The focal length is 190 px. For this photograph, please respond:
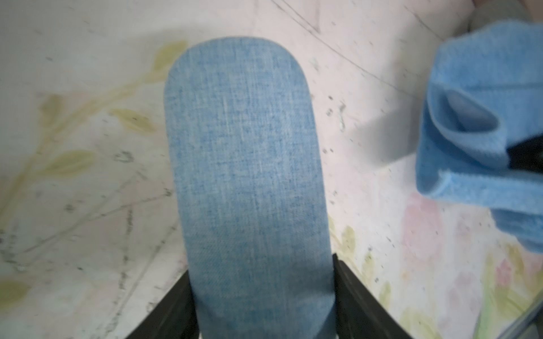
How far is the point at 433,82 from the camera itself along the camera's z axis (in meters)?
0.15

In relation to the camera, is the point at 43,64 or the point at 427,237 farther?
the point at 427,237

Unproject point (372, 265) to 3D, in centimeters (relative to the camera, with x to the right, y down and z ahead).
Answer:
(9.5, 8.5, 17.3)

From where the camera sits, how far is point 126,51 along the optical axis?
12.1 centimetres

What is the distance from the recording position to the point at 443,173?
0.404ft

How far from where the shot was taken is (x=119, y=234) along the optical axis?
0.403 ft

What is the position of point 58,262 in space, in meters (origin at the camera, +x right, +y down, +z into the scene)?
(-0.127, 0.055, 0.115)

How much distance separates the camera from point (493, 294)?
0.712 feet

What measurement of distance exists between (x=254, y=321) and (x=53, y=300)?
0.437ft

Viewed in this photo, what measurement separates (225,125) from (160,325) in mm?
68

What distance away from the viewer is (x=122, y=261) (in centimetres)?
12.3

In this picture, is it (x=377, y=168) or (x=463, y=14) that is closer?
(x=377, y=168)

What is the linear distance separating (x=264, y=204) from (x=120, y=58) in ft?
0.43

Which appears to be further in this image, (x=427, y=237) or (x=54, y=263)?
(x=427, y=237)

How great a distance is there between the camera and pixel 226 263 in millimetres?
72

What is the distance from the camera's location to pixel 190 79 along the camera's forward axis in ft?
0.23

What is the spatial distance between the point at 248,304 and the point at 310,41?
6.71 inches
